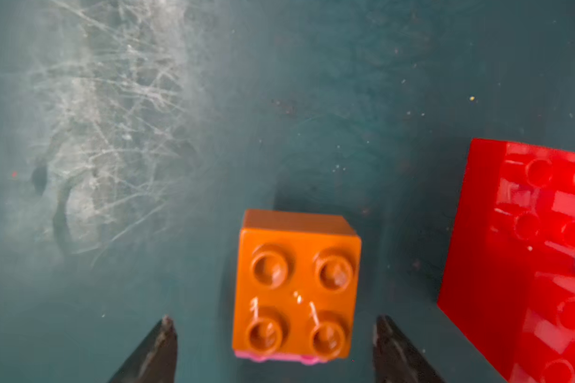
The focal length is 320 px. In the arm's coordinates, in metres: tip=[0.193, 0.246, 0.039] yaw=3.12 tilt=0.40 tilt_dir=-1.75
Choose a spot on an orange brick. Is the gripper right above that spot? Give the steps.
Orange brick: pixel (298, 255)
Where the gripper would land: (268, 338)
Offset right in the image ≈ 0.007 m
Offset up in the image ≈ 0.028 m
Image right, in the arm's axes = (cos(yaw), sin(yaw)) = (cos(3.12), sin(3.12)) = (-1.000, 0.022)
Image up, in the arm's axes = (-sin(yaw), cos(yaw)) = (-0.022, -1.000)
Move = offset right × image right + offset up × image up = 0.007 × (-1.000, 0.022) + 0.028 × (-0.022, -1.000) = (-0.008, -0.028) m
Target = tip + move = (0.193, 0.246) + (-0.008, -0.028) = (0.185, 0.218) m
Distance to move = √((-0.008)² + (-0.028)²) = 0.029 m
Lined up (within 0.02 m)? 0.029 ≥ 0.02, so no
